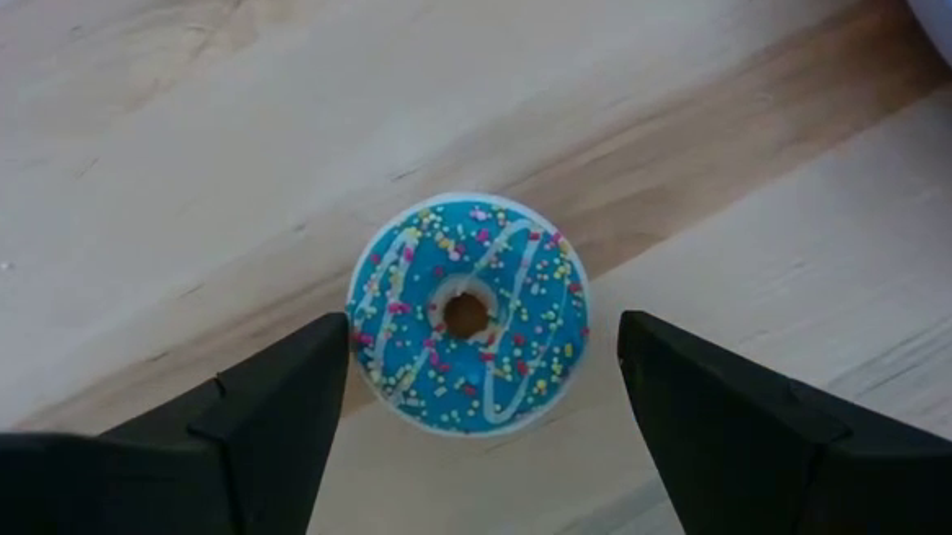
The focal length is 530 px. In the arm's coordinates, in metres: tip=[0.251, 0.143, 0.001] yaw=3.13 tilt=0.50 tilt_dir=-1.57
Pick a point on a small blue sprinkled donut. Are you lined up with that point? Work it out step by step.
Small blue sprinkled donut: at (469, 315)
Going straight down, the gripper lands at: (488, 339)
Error right in the image ≈ -0.004 m
Error up in the image ≈ 0.005 m
Image right, in the arm's axes = (cos(yaw), sin(yaw)) = (cos(3.13), sin(3.13)) = (-1.000, 0.012)
Image up, in the arm's axes = (-sin(yaw), cos(yaw)) = (-0.012, -1.000)
Move = error right × image right + error up × image up = -0.004 × (-1.000, 0.012) + 0.005 × (-0.012, -1.000) = (0.004, -0.005) m
New position = tip + move = (0.251, 0.143) + (0.004, -0.005) = (0.255, 0.138) m
Length of the move = √(0.004² + (-0.005)²) = 0.006 m
Lined up (within 0.02 m)? 0.006 < 0.02, so yes
